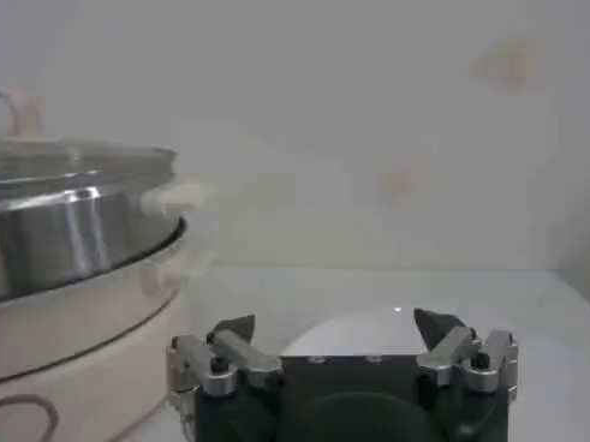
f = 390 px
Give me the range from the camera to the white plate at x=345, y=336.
about 42.7 cm
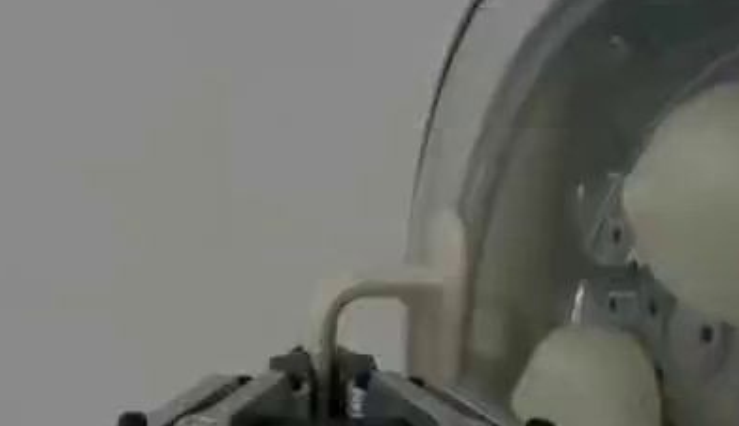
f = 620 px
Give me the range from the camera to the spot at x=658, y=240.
about 20.9 cm
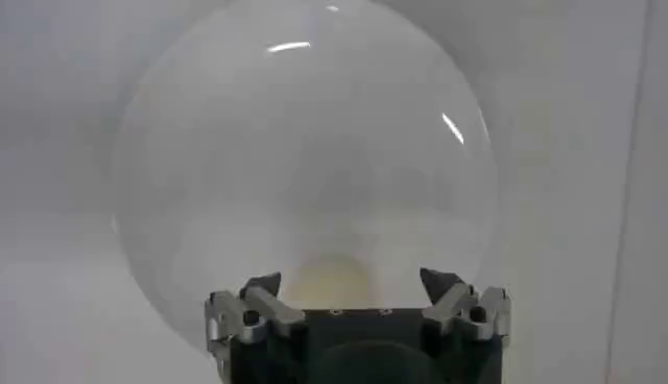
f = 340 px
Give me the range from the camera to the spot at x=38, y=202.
about 25.7 cm
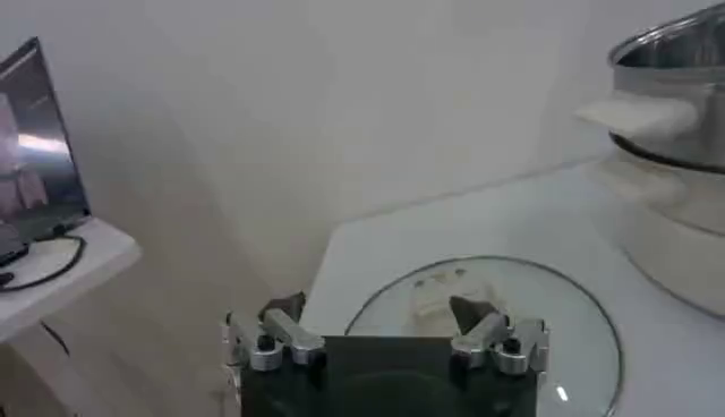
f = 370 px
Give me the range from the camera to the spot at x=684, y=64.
about 39.7 cm
